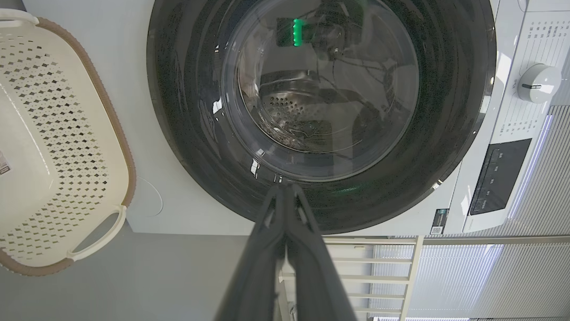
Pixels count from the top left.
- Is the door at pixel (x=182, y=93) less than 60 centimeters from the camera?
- Yes.
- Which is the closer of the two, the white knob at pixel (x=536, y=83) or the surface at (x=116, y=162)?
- The white knob at pixel (x=536, y=83).
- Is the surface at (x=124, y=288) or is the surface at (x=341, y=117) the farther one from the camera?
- The surface at (x=124, y=288).
